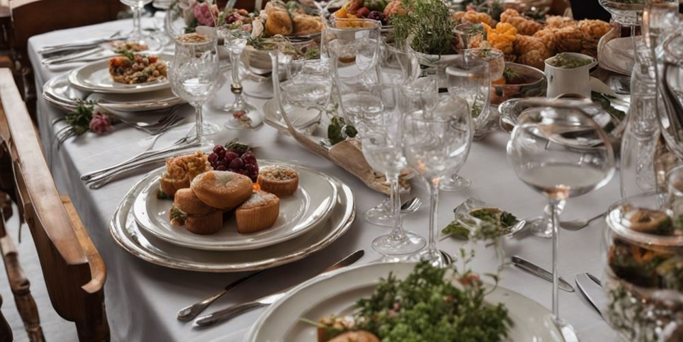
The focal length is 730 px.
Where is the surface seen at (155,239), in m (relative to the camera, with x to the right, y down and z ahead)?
(-0.32, 0.12, 1.24)

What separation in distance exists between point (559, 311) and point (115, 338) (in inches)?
32.1

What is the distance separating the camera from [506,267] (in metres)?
1.14

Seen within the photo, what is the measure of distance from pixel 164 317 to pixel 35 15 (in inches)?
86.3

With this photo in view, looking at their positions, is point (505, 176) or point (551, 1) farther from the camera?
point (551, 1)

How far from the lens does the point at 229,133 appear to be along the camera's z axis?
1754 millimetres

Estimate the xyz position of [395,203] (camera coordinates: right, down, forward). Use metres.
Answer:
(0.09, 0.06, 1.29)

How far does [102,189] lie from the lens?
1.48m

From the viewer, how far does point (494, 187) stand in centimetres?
143

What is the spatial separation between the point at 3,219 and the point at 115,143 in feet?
1.34

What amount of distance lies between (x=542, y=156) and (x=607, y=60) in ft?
3.28

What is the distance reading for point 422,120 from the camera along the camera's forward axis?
39.6 inches

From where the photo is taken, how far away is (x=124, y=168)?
154cm

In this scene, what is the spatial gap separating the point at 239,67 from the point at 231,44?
0.85ft

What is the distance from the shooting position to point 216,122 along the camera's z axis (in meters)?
1.83

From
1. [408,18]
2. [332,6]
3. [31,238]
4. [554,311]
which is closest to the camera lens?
[554,311]

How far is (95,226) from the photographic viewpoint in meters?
1.45

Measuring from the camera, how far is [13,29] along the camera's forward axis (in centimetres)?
280

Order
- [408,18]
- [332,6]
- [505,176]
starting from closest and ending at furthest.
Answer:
[505,176], [408,18], [332,6]

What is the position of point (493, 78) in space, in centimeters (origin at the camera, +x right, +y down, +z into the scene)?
(35, -21, 170)

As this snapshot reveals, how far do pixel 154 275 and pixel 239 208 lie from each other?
0.17 metres

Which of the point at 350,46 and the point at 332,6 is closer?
the point at 350,46

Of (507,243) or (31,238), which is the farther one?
(31,238)
